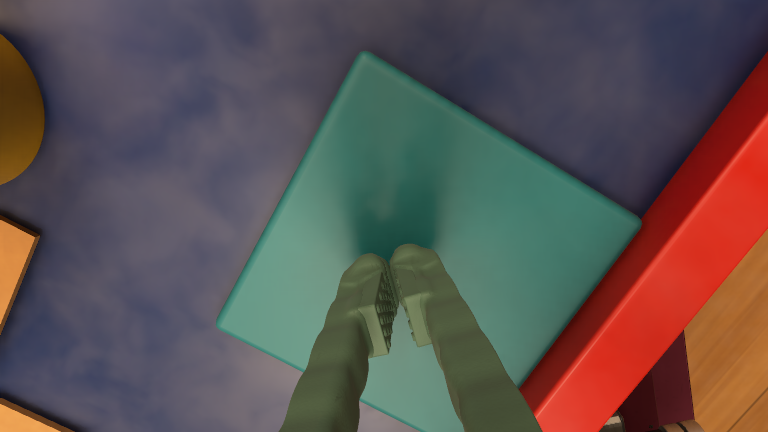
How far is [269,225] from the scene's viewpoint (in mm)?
188

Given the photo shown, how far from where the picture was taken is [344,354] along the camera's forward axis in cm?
11.5

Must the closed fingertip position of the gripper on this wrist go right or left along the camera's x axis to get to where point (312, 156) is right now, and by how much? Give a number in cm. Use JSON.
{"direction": "left", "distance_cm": 3.3}

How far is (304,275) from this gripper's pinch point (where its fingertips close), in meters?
0.044

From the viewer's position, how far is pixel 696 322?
42.81 inches

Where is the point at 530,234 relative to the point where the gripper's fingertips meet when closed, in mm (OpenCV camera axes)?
(58, -18, 16)

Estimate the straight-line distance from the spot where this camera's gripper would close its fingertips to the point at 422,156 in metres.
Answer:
0.052

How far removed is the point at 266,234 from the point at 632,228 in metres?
0.156

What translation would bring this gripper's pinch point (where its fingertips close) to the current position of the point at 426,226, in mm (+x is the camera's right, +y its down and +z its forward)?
(14, -21, 15)

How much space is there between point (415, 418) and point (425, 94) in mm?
149

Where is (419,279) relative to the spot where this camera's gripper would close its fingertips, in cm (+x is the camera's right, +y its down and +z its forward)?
(0.8, -0.5, -2.8)

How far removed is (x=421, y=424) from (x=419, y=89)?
15.5cm

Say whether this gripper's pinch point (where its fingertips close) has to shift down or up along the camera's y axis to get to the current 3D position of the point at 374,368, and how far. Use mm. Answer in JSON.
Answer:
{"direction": "down", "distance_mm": 45}

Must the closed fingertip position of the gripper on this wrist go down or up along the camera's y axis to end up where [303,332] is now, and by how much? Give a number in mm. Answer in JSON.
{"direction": "down", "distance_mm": 28}

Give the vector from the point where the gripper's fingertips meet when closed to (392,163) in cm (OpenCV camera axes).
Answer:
(-0.1, -4.7, 0.9)

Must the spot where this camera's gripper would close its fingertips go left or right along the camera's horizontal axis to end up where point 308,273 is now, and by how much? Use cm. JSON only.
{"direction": "left", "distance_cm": 3.7}

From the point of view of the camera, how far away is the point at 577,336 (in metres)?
0.190

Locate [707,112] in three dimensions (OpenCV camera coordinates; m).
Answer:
(0.134, -0.043, 0.182)

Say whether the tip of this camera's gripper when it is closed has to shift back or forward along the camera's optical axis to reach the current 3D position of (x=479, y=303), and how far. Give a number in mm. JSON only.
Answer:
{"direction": "forward", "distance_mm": 24}

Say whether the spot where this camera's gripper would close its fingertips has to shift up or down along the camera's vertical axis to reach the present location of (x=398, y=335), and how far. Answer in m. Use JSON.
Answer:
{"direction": "down", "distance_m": 0.029}
